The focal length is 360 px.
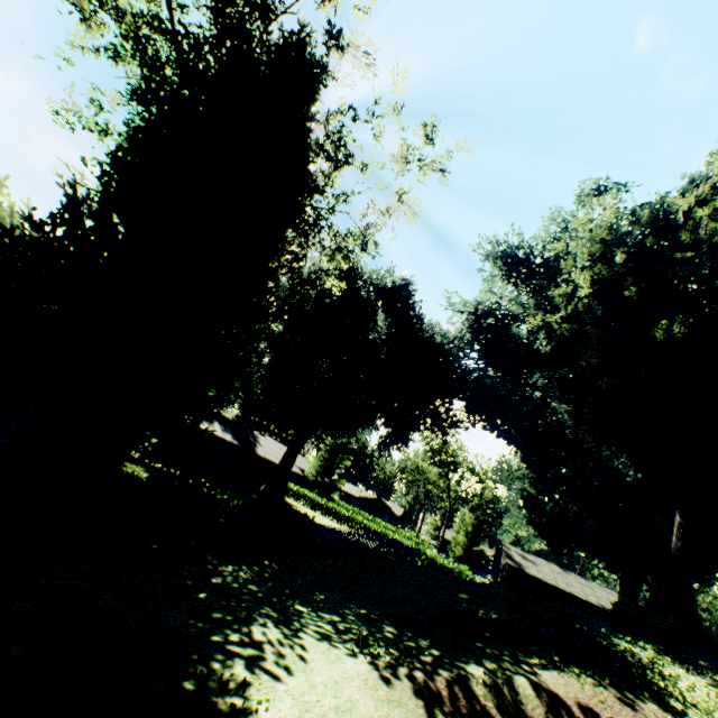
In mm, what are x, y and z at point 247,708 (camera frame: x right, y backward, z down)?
(-1579, -5078, 4943)

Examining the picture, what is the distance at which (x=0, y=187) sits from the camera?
12930mm

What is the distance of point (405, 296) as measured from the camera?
117 feet

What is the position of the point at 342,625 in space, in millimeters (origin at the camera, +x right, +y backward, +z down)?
(-440, -9711, 7207)

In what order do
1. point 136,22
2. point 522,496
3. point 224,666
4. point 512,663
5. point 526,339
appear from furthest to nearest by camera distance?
point 522,496, point 526,339, point 136,22, point 512,663, point 224,666

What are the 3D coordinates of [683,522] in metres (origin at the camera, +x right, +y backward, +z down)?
(16.68, -18.44, 8.38)

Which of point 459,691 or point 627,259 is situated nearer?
point 459,691

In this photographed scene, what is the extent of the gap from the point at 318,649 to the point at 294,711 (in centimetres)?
260

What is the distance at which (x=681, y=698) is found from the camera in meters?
9.96

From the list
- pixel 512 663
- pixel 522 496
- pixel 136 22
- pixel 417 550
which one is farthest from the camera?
pixel 522 496

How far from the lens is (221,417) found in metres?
40.9

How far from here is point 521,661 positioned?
10.1 metres

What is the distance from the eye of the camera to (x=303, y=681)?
6.18 metres

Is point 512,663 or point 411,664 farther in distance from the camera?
point 512,663

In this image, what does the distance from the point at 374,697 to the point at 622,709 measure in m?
7.32

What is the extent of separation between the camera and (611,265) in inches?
832

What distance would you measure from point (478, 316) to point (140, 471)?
25.7m

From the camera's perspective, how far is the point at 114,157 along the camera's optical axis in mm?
12945

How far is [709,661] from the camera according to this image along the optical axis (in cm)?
1399

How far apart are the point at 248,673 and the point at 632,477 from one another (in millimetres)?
23584

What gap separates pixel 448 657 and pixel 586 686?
12.8 ft

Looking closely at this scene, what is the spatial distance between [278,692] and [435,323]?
104ft

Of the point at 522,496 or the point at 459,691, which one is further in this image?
the point at 522,496
